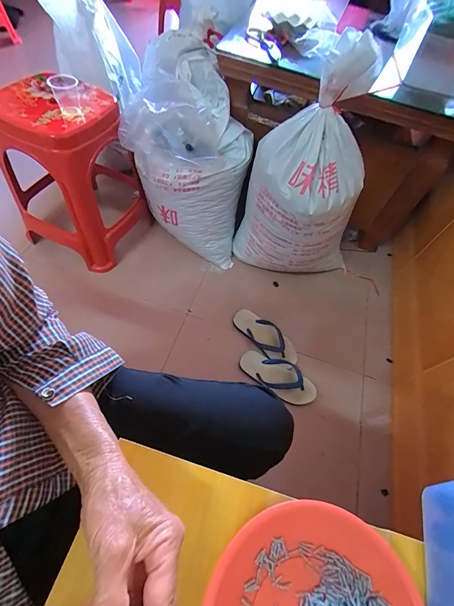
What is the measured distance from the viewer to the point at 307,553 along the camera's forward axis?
0.29 meters

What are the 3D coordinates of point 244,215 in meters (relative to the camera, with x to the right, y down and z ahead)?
(0.056, -0.282, 0.955)

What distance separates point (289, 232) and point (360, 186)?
212mm

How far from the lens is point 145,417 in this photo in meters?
0.41

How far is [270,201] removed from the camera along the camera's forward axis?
0.80 m

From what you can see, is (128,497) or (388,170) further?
(388,170)

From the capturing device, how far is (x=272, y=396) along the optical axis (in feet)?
1.60

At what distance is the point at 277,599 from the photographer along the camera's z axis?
26.7 cm

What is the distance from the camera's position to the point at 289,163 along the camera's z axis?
28.89 inches

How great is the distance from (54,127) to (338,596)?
0.95 metres

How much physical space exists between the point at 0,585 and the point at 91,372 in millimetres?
201

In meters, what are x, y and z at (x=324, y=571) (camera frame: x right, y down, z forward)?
(0.092, 0.253, 0.281)

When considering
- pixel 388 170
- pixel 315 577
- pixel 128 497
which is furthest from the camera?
pixel 388 170

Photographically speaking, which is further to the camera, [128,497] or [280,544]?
[280,544]

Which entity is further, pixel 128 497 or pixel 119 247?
pixel 119 247

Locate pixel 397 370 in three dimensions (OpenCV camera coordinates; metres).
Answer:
(0.525, 0.207, 0.915)

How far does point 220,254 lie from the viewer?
1040 mm

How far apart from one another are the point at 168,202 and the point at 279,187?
33.8cm

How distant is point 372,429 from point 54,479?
78.2 centimetres

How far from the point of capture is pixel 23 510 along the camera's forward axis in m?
0.28

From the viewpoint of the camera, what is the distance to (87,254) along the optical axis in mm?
926

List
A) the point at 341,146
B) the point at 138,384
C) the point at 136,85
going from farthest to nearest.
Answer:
the point at 136,85 → the point at 341,146 → the point at 138,384

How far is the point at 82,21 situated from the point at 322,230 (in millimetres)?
841
